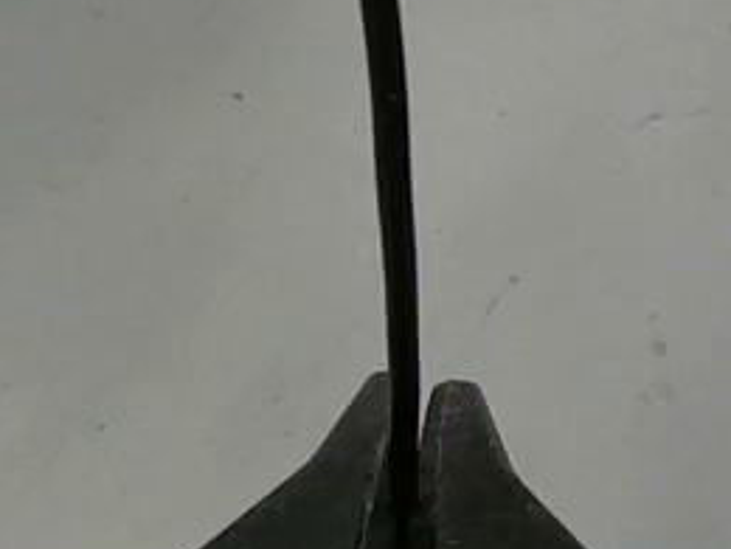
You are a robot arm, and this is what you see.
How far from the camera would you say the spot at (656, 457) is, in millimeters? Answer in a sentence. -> From the lens, the spot at (656, 457) is about 301 mm away.
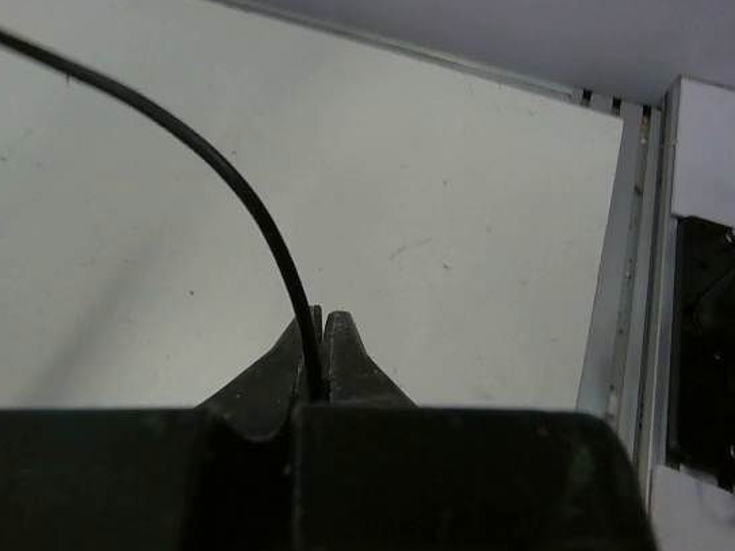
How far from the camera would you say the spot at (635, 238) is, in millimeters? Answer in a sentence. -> From the lens, the spot at (635, 238) is about 422 mm away.
